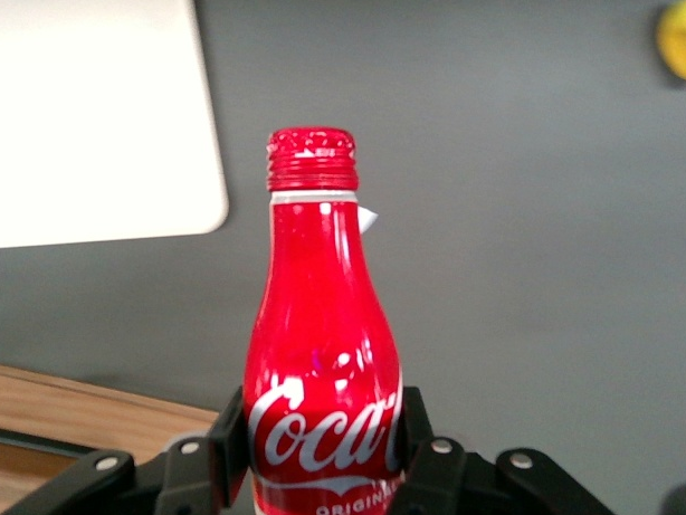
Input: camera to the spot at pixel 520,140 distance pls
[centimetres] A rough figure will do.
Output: Its depth is about 45 cm.
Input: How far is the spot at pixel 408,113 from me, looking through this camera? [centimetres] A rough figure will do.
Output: It's about 44 cm away.
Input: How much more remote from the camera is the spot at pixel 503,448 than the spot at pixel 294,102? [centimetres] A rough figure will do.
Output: Looks like 17 cm.
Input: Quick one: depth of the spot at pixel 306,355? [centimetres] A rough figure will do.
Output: 12 cm from the camera.
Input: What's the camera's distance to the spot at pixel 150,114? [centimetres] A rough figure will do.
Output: Looks like 44 cm.
